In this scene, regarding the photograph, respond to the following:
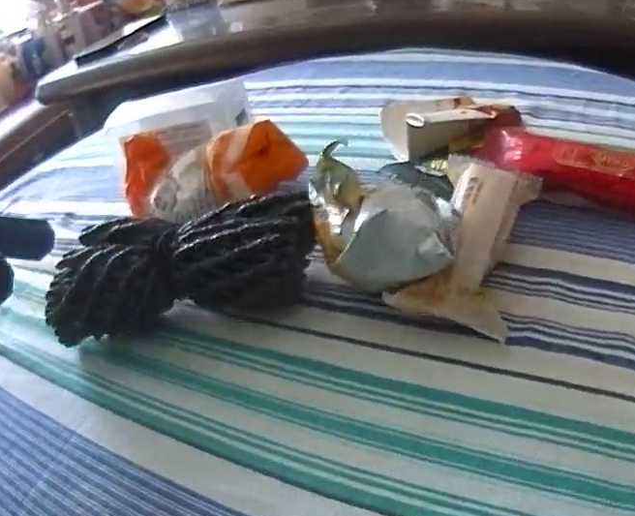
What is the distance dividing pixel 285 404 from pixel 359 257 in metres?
0.056

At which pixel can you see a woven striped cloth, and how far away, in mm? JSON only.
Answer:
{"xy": [479, 446], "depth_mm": 167}

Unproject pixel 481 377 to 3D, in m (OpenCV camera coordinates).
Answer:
(0.054, 0.039, 0.190)

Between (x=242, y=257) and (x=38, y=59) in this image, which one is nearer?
(x=242, y=257)

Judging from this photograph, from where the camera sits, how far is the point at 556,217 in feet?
0.848

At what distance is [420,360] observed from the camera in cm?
20.3

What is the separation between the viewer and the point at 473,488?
156 millimetres

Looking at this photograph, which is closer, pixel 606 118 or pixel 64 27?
pixel 606 118

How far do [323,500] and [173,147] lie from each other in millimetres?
230

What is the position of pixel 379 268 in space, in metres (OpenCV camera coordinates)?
(0.021, 0.004, 0.199)

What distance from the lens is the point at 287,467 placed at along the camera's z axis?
180 millimetres

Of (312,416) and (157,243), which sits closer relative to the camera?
(312,416)

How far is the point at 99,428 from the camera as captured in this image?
0.716 feet

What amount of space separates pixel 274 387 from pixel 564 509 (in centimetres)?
10.9

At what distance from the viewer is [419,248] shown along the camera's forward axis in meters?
0.191

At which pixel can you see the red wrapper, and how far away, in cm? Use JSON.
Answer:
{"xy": [624, 179], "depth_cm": 22.8}

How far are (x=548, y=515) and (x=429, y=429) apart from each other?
4.8 cm

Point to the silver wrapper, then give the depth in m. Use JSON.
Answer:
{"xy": [398, 236], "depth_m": 0.194}

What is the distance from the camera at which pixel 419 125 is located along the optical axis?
0.295 m

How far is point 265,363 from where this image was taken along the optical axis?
222 mm
